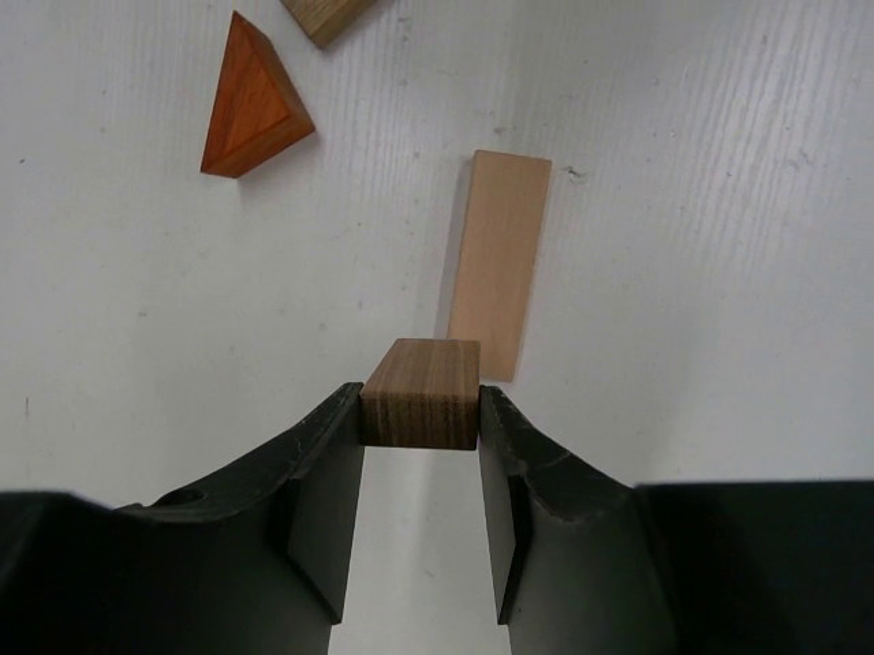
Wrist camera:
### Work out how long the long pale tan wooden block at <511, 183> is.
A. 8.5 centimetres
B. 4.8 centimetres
A. 8.5 centimetres

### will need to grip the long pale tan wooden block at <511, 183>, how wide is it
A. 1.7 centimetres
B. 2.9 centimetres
B. 2.9 centimetres

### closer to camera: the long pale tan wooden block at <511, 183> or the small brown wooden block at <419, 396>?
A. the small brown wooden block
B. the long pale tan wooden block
A. the small brown wooden block

